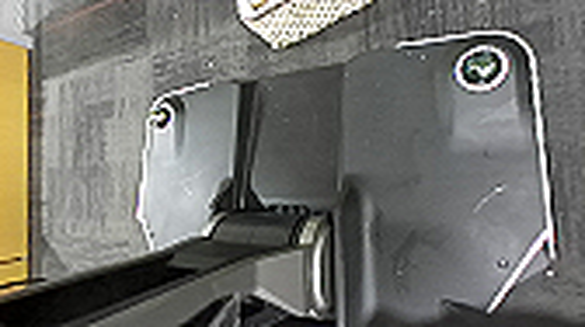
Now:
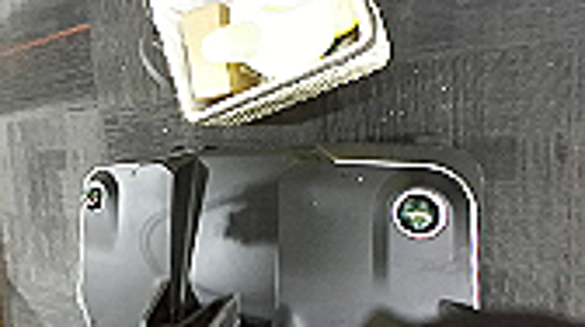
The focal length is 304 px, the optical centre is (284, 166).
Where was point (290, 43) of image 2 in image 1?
out of view
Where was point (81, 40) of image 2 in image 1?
out of view
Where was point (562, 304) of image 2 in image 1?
out of view
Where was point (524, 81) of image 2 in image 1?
out of view
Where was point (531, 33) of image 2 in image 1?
out of view
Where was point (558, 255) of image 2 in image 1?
out of view
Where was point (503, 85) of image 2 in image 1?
out of view
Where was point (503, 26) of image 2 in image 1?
out of view
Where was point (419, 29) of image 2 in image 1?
out of view
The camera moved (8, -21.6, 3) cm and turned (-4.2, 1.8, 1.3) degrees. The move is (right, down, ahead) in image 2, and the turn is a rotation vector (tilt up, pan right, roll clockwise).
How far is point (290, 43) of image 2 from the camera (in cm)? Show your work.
Match in image 1: out of view, so can't triangulate
Depth by eye ≈ 44.3 cm
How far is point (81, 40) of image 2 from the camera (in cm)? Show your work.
Match in image 1: out of view, so can't triangulate
Depth by eye ≈ 92.9 cm
